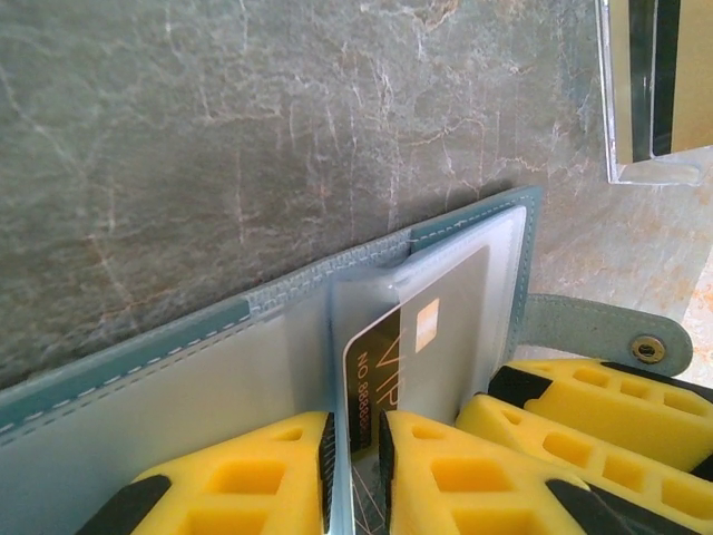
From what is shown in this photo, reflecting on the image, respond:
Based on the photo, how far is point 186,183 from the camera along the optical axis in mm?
64

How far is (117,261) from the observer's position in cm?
6.1

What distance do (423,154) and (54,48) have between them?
0.232 ft

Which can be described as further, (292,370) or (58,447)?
(292,370)

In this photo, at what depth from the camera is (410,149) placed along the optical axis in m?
0.10

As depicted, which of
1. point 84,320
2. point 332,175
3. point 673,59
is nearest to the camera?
point 84,320

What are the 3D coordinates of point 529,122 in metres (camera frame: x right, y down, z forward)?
(0.052, -0.043, 0.127)

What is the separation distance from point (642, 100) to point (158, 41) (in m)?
0.17

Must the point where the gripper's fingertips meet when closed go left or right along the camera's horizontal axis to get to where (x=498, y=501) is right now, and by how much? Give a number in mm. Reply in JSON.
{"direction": "right", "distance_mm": 18}

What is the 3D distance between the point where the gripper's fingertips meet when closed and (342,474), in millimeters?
11

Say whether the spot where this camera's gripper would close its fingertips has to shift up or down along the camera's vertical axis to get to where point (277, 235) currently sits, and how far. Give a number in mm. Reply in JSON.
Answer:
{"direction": "up", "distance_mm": 41}

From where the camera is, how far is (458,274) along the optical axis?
0.11m

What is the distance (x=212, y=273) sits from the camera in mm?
72

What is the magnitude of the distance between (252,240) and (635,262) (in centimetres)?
27.8

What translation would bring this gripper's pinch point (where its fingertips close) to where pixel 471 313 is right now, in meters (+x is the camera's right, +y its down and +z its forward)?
(0.033, -0.022, 0.031)

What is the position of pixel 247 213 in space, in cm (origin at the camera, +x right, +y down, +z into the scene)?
(-1.7, -0.9, 7.3)

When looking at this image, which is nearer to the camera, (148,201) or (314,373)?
(148,201)

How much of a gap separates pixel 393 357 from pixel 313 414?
0.066 ft

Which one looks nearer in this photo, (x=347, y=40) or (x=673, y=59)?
(x=347, y=40)

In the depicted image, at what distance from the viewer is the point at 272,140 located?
0.07 meters

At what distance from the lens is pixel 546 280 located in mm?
176

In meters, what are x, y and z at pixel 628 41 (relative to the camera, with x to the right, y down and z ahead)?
(0.090, -0.073, 0.140)

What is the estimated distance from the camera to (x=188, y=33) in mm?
58

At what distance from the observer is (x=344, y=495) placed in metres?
0.10

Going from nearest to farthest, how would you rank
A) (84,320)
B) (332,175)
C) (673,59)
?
(84,320) → (332,175) → (673,59)

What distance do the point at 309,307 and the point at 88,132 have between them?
4.6 cm
